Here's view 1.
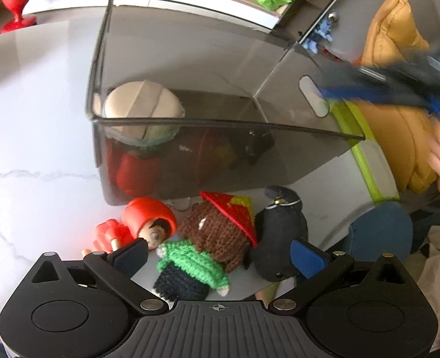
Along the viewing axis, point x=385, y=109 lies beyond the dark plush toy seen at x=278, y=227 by 0.565m.
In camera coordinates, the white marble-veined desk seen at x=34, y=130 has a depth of 0.210m.
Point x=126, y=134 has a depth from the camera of 0.117m.
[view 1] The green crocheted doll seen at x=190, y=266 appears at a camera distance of 0.190m.
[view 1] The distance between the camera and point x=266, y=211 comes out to 0.236m.
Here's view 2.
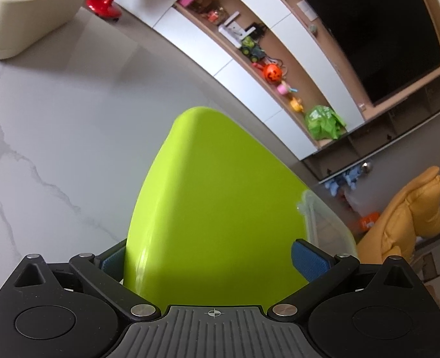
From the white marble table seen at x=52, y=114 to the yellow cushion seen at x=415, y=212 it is 1.517m.
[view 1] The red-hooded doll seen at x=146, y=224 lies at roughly 0.187m from the camera.
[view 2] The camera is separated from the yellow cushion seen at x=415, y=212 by 1.001m.
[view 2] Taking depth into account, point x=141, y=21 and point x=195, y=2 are 0.396m apart.
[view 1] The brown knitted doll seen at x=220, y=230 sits 0.203m from the camera.
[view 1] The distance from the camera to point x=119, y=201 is 0.211m.
